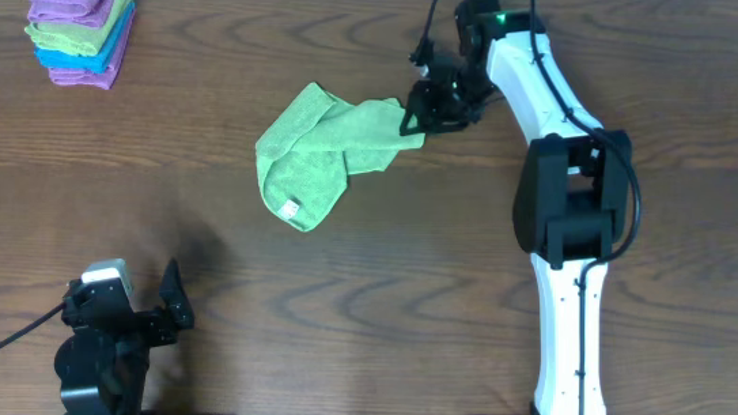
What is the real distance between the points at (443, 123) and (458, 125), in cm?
3.5
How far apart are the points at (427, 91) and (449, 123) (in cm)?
5.4
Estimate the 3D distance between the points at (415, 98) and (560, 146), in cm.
34.0
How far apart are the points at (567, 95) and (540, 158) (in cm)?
10.3
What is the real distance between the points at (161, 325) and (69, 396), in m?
0.15
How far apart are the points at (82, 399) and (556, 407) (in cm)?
48.5
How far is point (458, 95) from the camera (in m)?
0.85
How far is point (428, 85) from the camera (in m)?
0.88
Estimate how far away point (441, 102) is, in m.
0.87
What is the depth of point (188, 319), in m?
0.74
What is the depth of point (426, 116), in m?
0.86
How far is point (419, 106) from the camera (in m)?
0.89
